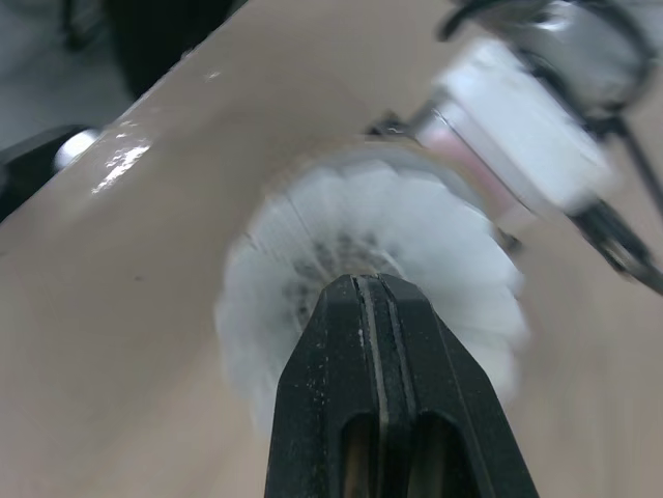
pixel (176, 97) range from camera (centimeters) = 25.4
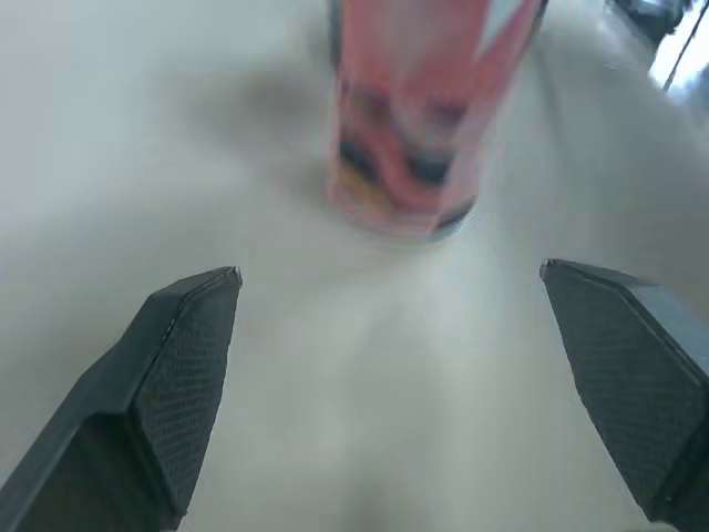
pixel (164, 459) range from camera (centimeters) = 6.1
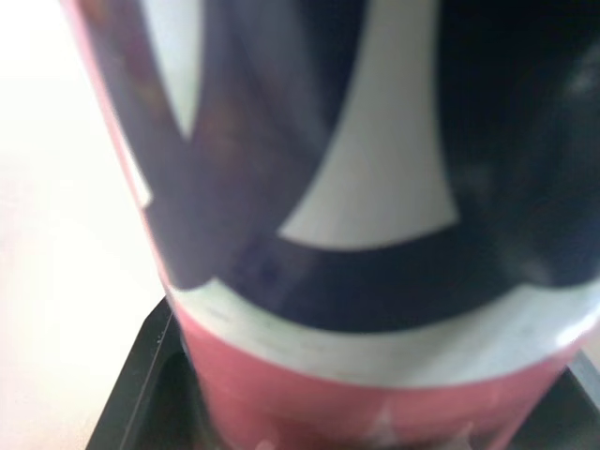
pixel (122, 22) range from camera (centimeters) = 5.4
